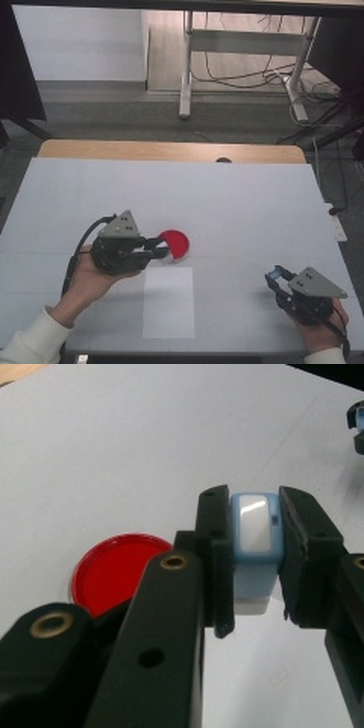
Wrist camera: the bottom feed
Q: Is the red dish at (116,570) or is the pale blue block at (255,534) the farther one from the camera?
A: It's the red dish.
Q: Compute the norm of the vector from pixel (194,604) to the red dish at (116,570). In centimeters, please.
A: 17.5 cm
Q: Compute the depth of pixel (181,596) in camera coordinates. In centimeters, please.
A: Somewhere near 6.9 cm.
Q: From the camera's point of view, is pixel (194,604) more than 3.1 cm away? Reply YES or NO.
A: YES
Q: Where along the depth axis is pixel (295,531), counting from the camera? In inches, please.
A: It's about 3.5 in away.
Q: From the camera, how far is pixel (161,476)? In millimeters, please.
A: About 308 mm from the camera.
